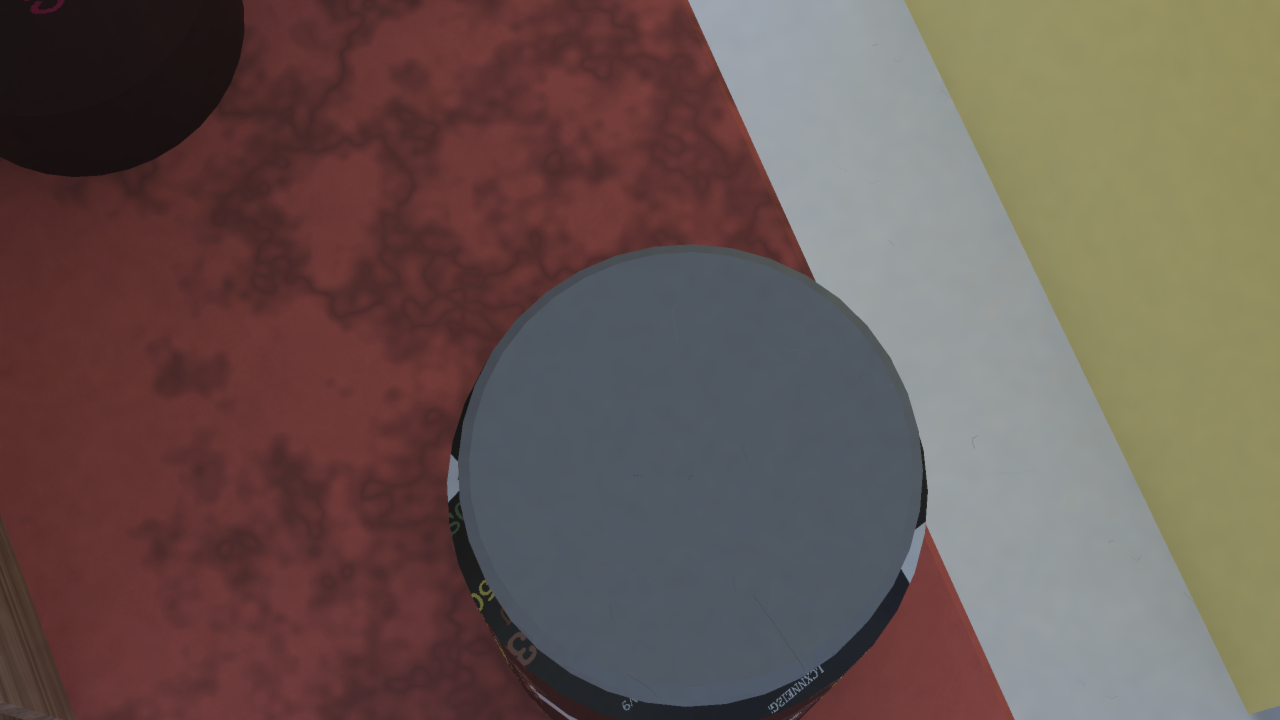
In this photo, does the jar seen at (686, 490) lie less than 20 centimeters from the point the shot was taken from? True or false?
false
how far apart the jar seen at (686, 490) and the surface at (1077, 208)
96 centimeters
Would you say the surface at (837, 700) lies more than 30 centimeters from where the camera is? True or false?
true
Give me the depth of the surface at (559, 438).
34 centimeters
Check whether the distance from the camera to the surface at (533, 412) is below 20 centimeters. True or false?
false
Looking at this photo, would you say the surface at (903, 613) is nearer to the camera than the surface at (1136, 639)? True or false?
true
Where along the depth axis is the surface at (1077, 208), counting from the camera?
126 centimeters
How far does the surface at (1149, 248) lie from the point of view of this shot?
117 centimeters
